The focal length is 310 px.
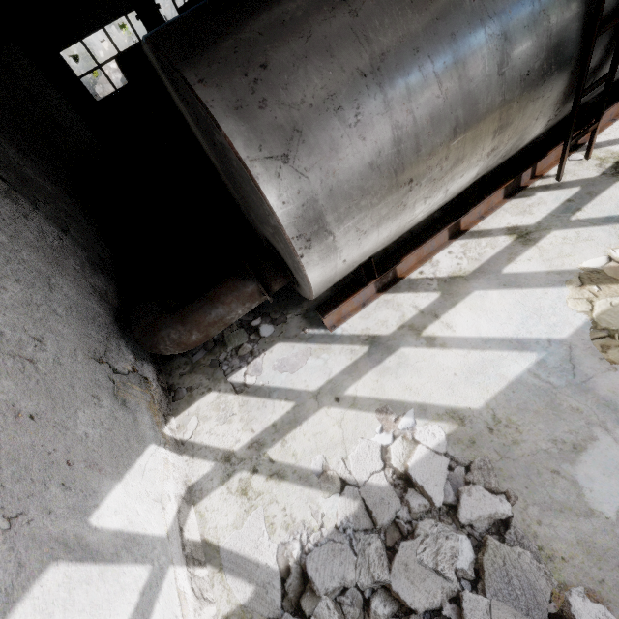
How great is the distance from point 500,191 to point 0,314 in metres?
6.73

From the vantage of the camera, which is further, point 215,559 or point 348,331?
point 348,331

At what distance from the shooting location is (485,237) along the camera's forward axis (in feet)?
15.7

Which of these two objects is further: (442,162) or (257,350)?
(257,350)

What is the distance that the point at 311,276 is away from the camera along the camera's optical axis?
3.58 meters

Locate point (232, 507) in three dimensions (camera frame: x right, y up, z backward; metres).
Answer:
(-0.91, -2.33, -3.65)

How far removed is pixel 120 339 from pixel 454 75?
552 centimetres

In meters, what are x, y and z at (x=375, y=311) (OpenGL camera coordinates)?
(1.00, -0.04, -4.66)

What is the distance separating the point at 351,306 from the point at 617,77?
5413mm

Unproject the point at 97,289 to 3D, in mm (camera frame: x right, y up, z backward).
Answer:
(-3623, 338, -5281)

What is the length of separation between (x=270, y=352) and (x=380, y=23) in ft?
13.4

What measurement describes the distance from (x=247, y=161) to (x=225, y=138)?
0.25 metres

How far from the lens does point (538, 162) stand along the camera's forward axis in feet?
16.1

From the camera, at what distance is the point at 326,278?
12.6 ft

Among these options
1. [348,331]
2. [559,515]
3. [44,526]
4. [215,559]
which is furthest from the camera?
[348,331]

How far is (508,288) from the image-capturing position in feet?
13.5

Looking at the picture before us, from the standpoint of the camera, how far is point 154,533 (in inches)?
119

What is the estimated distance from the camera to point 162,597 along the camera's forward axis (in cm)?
266

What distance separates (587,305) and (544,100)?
2.53 metres

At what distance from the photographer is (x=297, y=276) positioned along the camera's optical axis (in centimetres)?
410

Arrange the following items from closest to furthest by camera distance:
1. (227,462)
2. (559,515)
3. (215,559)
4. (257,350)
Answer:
(559,515), (215,559), (227,462), (257,350)

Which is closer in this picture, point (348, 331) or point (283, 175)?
point (283, 175)

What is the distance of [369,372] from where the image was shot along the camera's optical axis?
13.4ft
